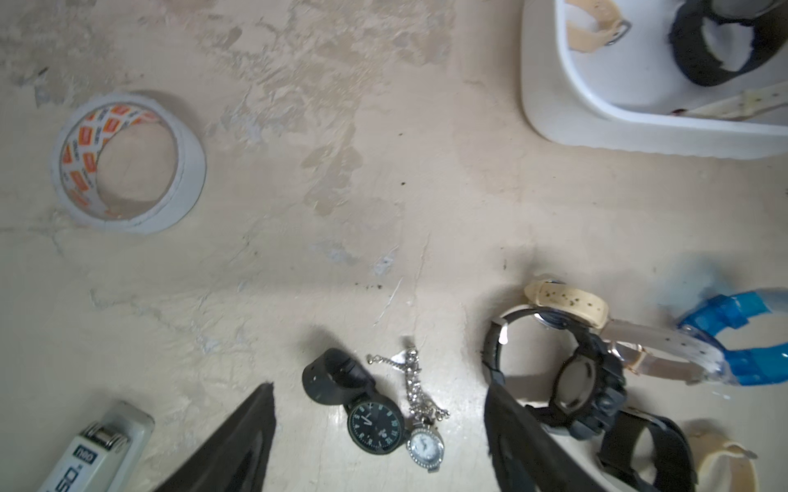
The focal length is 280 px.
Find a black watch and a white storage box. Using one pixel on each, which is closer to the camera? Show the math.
Black watch: pixel (337, 381), depth ≈ 18.1 cm
White storage box: pixel (619, 89), depth ≈ 23.3 cm
Depths: 18.1 < 23.3
Answer: black watch
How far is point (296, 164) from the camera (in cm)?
22.0
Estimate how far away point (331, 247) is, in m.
0.21
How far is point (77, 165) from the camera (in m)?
0.20
